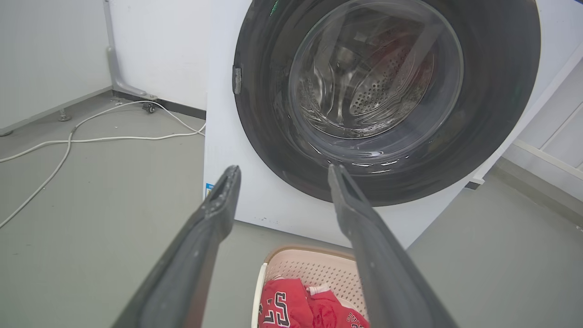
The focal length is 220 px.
Depth-wise, how much farther is pixel [73, 29] than pixel [279, 99]?
(A) 36.1 cm
(B) 60.6 cm
Answer:
(A) 36.1 cm
Roughly how far is pixel [279, 99] from pixel [442, 184] in the actual scene?
(A) 37.7 cm
(B) 81.2 cm
(C) 55.3 cm
Answer:
(A) 37.7 cm
depth from camera for pixel [442, 184]
(A) 253.1 cm
(B) 45.5 cm
(C) 80.6 cm
(D) 142.8 cm
Answer:
(B) 45.5 cm
